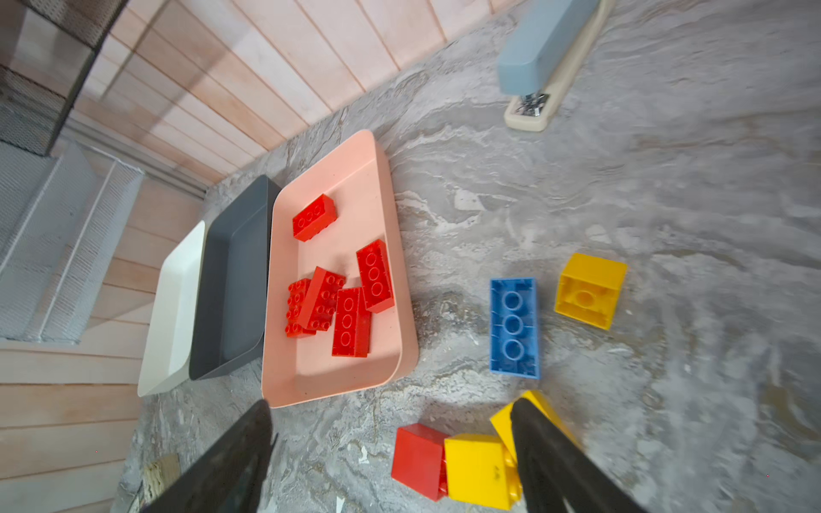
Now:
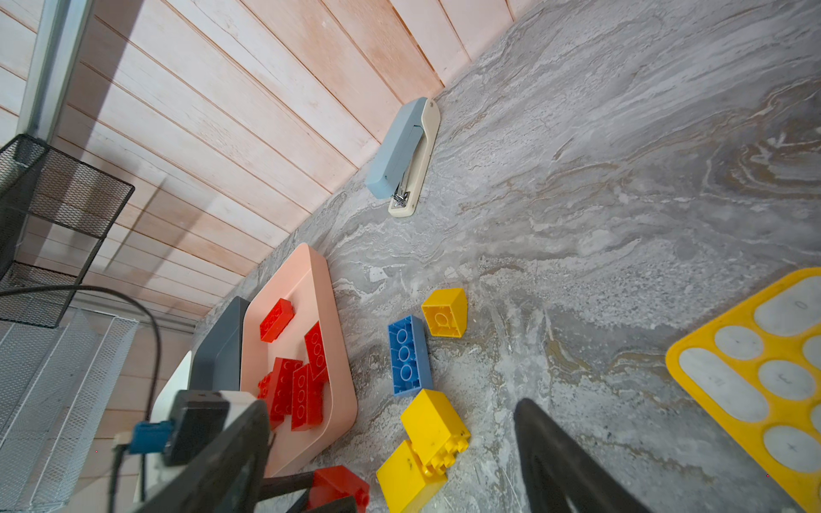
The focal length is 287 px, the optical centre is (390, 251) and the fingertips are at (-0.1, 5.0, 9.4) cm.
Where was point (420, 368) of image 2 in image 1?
[536, 351]
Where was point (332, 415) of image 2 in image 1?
[398, 367]
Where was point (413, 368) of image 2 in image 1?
[527, 348]
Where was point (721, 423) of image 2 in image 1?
out of view
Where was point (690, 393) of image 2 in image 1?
out of view
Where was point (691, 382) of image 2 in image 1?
out of view
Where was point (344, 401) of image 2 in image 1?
[409, 351]
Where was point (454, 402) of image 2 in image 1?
[571, 403]
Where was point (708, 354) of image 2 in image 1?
out of view
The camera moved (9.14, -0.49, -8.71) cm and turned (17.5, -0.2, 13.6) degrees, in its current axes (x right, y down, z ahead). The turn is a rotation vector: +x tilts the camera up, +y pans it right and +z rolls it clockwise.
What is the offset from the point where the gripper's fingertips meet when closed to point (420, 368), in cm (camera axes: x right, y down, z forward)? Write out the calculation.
Match in image 1: (536, 351)
Lens distortion: small
With the camera's turn undone = (536, 351) rotated by (-17.5, 0.2, -13.6) degrees = (593, 417)
Shift in x = 593 - 420 = 173 px
Pixels from centre = 593 - 390 = 203 px
Depth = (focal length × move right - pixels from centre × move ahead) / shift = (287 × 9.14 - 203 × (-8.71)) / 173 = (2623.18 - (-1768.13)) / 173 = 4391.31 / 173 = 25.4 cm
Right of the camera ≈ 2.6 cm
Down from the camera ≈ 9.7 cm
From the fingertips = (right, down, depth) - fingertips = (2.6, 9.7, 25.4) - (-0.1, 5.0, 9.4) = (2.7, 4.7, 16.0) cm
Between the fingers? no
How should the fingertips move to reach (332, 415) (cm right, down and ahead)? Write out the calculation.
Match in image 1: (398, 367)
Lens distortion: small
With the camera's turn undone = (398, 367) rotated by (-17.5, 0.2, -13.6) degrees = (445, 480)
Shift in x = 445 - 332 = 113 px
Pixels from centre = 445 - 390 = 55 px
Depth = (focal length × move right - pixels from centre × move ahead) / shift = (287 × 9.14 - 55 × (-8.71)) / 113 = (2623.18 - (-479.05)) / 113 = 3102.23 / 113 = 27.5 cm
Right of the camera ≈ -5.5 cm
Down from the camera ≈ 14.8 cm
From the fingertips = (right, down, depth) - fingertips = (-5.5, 14.8, 27.5) - (-0.1, 5.0, 9.4) = (-5.4, 9.8, 18.1) cm
Between the fingers? no
